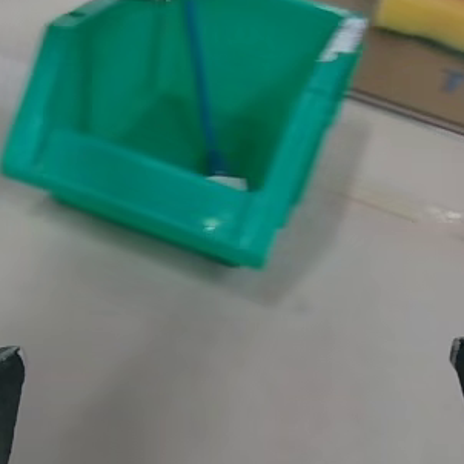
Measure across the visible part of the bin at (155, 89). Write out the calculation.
Real size: about 11.9 cm
Endpoints: (40, 46), (320, 150)
Size in the image = sqrt((320 - 40)^2 + (150 - 46)^2) = 299 px
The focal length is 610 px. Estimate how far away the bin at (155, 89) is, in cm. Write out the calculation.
Depth = focal length * real size / size in the image = 610 * 11.9 / 299 = 24.3 cm
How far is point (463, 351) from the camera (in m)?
0.10
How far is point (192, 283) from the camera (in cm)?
25.6
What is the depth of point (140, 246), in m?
0.27
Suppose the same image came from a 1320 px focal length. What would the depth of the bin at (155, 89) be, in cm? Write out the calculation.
Depth = focal length * real size / size in the image = 1320 * 11.9 / 299 = 52.5 cm
